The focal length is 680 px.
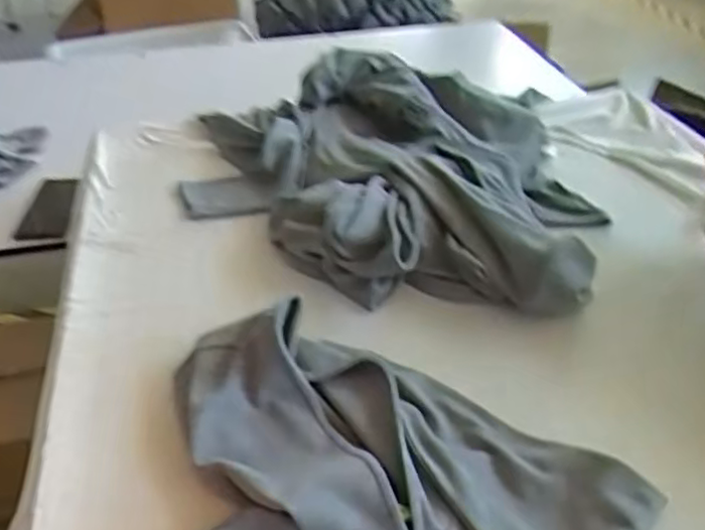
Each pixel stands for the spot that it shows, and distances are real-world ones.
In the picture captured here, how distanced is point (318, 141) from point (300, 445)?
0.486m

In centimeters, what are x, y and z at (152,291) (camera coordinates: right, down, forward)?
(-21.7, 2.9, 73.6)

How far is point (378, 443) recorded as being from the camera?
1.886 feet

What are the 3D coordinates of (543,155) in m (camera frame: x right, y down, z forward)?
(0.273, -0.157, 0.980)

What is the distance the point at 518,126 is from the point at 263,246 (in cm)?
38.5

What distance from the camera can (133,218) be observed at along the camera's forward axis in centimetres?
84.8

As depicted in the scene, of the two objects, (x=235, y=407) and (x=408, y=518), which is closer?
(x=408, y=518)

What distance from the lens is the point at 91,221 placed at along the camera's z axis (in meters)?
0.835

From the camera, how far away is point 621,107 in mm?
1120

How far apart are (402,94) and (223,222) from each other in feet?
1.102

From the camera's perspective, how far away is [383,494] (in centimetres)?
49.8

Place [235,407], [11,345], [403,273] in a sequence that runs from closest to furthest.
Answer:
[235,407] → [403,273] → [11,345]

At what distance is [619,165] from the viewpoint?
99.4 centimetres

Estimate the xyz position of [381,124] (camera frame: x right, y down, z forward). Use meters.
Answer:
(0.041, -0.201, 0.974)

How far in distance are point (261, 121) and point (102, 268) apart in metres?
0.370

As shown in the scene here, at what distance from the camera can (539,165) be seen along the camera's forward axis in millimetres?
977

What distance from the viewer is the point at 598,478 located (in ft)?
1.735

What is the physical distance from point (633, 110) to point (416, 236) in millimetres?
589

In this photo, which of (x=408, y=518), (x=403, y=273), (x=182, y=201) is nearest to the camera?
(x=408, y=518)

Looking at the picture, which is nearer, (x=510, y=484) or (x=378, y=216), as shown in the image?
(x=510, y=484)

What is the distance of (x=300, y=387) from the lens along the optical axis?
1.923ft

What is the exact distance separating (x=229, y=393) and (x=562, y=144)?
73.0 centimetres

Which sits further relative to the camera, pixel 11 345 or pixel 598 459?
pixel 11 345
